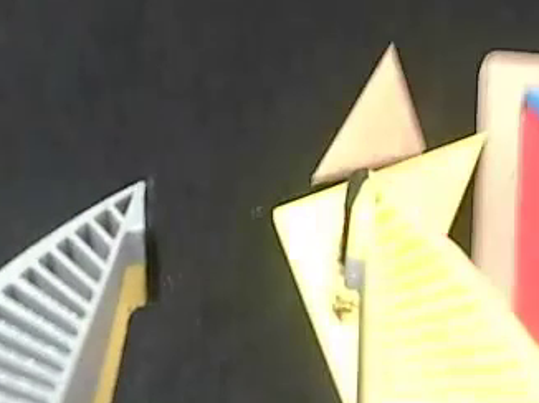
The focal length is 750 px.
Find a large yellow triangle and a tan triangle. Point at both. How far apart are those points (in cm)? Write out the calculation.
Large yellow triangle: at (425, 187), depth ≈ 23.0 cm
Tan triangle: at (381, 132), depth ≈ 23.4 cm
Difference across the image ≈ 2.1 cm
Depth difference = 23.4 - 23.0 = 0.4 cm
Distance = √(difference across the image² + depth difference²) = √(2.1² + 0.4²) = 2.1 cm
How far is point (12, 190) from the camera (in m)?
0.234
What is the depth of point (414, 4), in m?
0.242
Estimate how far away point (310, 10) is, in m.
0.242
